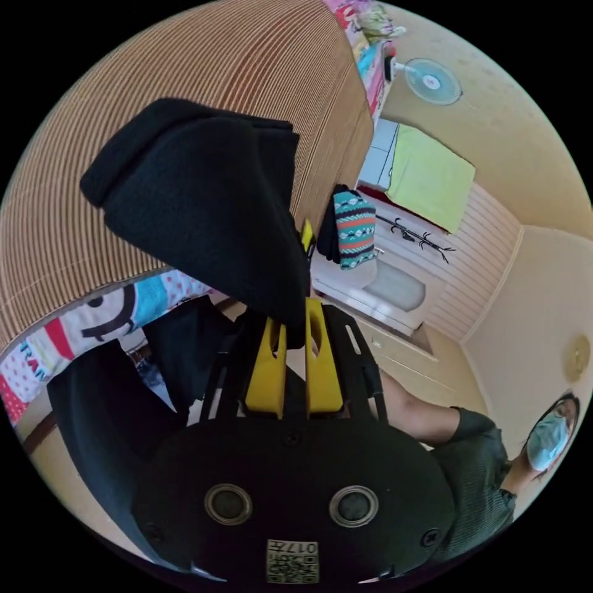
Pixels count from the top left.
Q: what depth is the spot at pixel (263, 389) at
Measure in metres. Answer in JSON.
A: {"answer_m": 0.067}
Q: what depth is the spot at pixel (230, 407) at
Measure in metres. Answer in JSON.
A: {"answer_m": 0.059}
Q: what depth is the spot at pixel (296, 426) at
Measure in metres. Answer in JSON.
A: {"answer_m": 0.049}
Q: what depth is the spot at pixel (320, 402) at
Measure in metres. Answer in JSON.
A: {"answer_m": 0.063}
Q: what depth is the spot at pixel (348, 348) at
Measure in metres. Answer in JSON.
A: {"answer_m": 0.084}
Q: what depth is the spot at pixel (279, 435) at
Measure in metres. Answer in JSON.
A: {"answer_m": 0.047}
